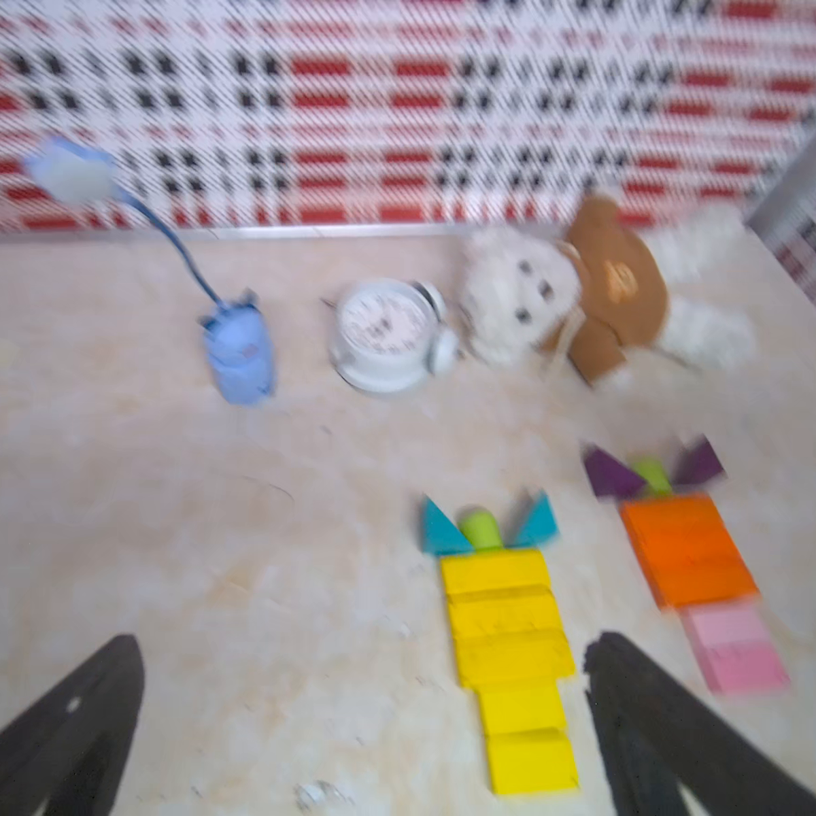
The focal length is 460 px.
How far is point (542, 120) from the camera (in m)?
0.590
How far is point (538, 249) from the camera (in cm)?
47.4
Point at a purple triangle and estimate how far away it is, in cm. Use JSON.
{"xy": [612, 477], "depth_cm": 42.2}
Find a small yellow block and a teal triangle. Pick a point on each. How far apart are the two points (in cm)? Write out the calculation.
Small yellow block: pixel (530, 760), depth ~ 32.3 cm
Teal triangle: pixel (445, 539), depth ~ 38.2 cm
Gap in the image plane ~ 13.9 cm
Depth gap = 38.2 - 32.3 = 5.9 cm
Distance = sqrt(gap in the image plane**2 + depth gap**2) = sqrt(13.9**2 + 5.9**2) = 15.1 cm
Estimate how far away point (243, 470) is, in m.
0.433
